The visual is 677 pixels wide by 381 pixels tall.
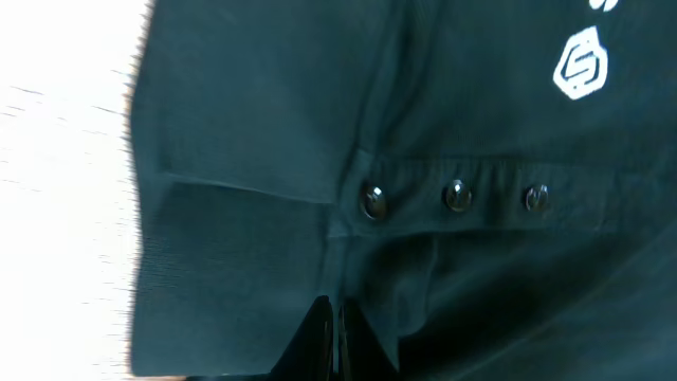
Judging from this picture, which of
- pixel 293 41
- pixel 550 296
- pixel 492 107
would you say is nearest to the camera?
pixel 293 41

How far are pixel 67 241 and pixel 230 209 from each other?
55 millimetres

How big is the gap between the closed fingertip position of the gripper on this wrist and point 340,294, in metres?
0.041

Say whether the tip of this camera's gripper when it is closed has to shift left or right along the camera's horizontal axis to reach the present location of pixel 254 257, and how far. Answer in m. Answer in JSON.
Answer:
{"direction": "left", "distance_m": 0.030}

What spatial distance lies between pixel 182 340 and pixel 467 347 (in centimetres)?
12.5

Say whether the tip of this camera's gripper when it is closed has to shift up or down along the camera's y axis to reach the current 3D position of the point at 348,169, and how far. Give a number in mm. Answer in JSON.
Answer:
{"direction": "up", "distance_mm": 41}

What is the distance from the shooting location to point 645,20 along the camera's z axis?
0.131 m

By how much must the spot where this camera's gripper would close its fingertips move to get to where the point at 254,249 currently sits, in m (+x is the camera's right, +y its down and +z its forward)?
(-0.030, -0.012, 0.031)

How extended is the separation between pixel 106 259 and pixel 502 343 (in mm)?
173

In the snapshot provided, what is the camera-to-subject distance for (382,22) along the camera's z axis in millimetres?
112

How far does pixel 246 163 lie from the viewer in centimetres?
11.7

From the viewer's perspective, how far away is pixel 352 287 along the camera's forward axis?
0.447 ft

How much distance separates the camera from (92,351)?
13.0 centimetres

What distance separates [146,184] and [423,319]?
4.80 inches

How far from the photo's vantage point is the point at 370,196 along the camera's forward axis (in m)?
0.128

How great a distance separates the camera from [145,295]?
12.2 cm

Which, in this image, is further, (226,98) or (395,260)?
(395,260)

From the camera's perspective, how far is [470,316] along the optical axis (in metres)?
0.163

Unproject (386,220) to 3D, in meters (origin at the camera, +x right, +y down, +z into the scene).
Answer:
(0.018, 0.011, 0.131)

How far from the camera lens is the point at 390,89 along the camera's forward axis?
12.0cm

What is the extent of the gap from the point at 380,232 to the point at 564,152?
87 millimetres

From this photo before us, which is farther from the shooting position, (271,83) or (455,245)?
(455,245)

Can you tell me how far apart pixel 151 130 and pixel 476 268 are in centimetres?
13.6

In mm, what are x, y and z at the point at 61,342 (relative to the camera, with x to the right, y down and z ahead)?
(-103, 56, 127)

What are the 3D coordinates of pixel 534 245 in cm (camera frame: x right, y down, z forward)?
(8.7, 2.4, 15.2)

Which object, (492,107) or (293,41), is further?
(492,107)

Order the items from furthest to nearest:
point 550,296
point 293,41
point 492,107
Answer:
point 550,296 → point 492,107 → point 293,41
